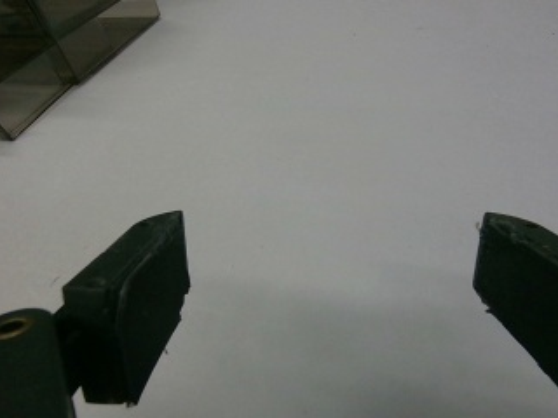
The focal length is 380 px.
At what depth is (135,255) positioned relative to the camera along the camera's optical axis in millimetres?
73

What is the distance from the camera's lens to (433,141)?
0.197m

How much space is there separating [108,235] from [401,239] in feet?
0.446

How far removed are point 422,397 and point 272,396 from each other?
47 millimetres

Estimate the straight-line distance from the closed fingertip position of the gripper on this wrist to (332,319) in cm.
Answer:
4.3

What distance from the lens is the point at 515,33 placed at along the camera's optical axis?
10.39 inches

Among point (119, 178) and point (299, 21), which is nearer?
point (119, 178)

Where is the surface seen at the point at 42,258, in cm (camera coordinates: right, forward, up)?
(-11.0, 18.1, -2.3)

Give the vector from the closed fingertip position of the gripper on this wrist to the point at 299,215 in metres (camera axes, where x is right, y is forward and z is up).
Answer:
(-0.005, 0.064, 0.004)

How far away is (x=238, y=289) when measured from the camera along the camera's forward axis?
0.153m

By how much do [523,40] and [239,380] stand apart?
0.286 meters

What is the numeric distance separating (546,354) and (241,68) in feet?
0.864

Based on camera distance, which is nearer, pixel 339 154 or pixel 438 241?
pixel 438 241

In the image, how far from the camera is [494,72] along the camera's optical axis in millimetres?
234

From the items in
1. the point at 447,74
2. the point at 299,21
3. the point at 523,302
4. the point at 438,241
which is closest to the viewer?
the point at 523,302

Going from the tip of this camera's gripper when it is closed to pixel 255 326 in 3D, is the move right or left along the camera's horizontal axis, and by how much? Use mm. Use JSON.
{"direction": "left", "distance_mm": 23}

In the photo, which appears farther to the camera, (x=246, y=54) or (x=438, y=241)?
(x=246, y=54)

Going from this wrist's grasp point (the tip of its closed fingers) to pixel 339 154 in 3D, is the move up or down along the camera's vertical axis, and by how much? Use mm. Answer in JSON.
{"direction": "up", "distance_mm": 36}

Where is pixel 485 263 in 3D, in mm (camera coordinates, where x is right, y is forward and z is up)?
(51, 90, -14)

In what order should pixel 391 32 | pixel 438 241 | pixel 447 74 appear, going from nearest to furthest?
pixel 438 241 < pixel 447 74 < pixel 391 32

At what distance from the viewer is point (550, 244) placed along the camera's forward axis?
0.073 m

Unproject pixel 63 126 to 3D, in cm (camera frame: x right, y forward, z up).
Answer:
(-14.6, 26.3, 5.6)

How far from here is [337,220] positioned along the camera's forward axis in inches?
6.70

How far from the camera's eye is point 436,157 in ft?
0.618

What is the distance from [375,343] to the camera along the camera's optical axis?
129 mm

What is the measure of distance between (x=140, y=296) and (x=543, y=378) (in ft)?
0.399

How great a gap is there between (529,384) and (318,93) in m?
0.193
